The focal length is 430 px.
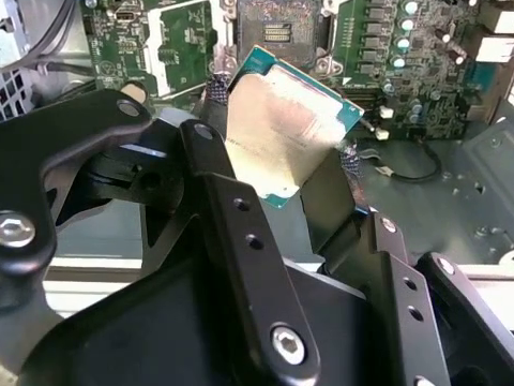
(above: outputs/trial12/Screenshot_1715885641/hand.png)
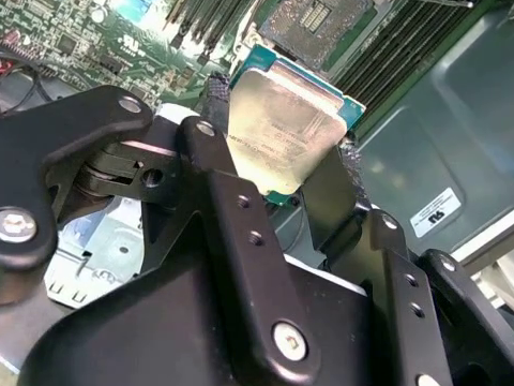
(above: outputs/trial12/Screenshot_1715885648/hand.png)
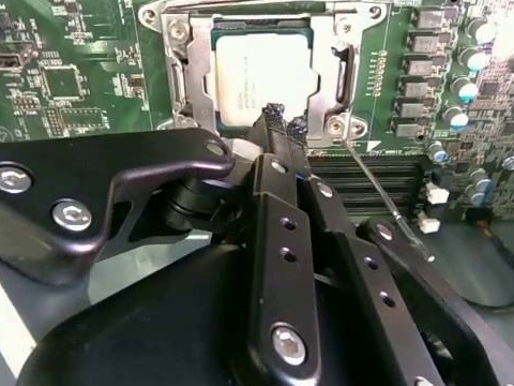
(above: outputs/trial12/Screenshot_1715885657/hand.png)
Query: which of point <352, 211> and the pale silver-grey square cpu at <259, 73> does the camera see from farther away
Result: point <352, 211>
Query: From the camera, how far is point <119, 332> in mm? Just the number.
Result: 61
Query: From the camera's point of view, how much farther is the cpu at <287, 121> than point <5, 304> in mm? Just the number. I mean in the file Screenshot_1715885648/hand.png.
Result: 81
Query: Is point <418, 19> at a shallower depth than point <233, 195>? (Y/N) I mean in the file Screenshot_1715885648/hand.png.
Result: N.
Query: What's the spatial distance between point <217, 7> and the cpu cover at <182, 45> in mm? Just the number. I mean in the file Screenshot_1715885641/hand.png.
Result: 43
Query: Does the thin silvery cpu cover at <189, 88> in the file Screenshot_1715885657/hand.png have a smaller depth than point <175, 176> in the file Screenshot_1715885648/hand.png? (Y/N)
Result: N.
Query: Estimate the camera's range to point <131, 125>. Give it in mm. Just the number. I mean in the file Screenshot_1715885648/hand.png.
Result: 97
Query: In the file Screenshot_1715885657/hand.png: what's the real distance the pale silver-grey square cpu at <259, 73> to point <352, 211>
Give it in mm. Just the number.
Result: 100
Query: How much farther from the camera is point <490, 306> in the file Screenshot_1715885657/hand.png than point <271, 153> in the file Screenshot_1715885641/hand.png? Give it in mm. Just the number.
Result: 52
